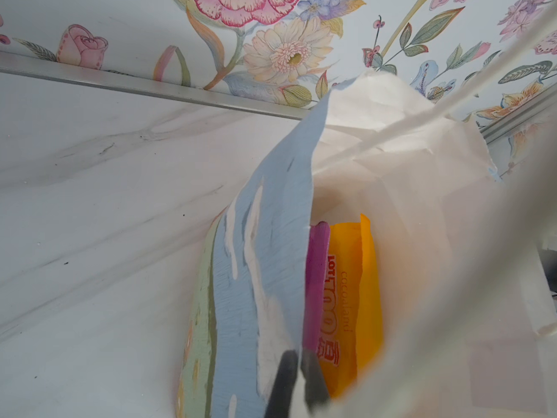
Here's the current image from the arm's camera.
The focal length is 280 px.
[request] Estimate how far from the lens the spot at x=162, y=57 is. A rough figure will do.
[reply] About 40 centimetres.
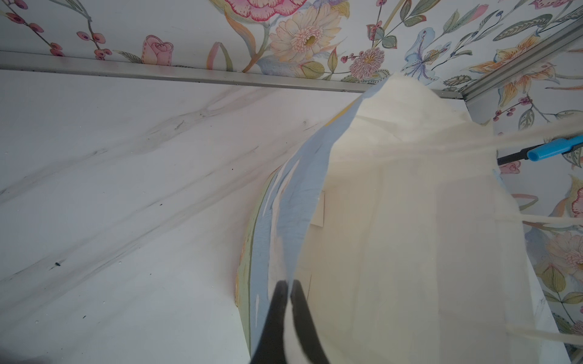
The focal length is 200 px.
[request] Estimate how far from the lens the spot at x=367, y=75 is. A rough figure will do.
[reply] About 54 centimetres.
